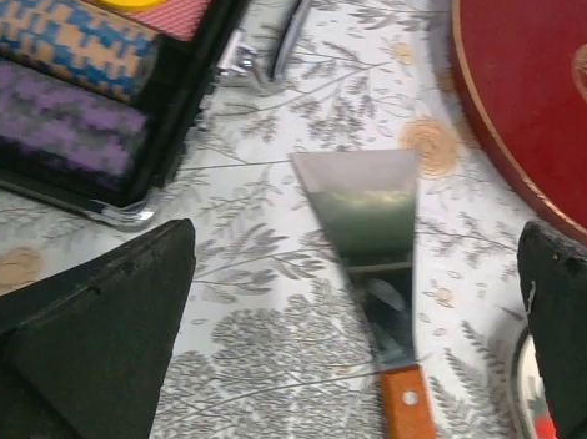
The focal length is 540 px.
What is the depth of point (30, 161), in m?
0.235
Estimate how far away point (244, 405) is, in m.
0.256
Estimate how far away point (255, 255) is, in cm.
28.3
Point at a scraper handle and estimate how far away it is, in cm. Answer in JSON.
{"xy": [405, 398], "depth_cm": 27.1}
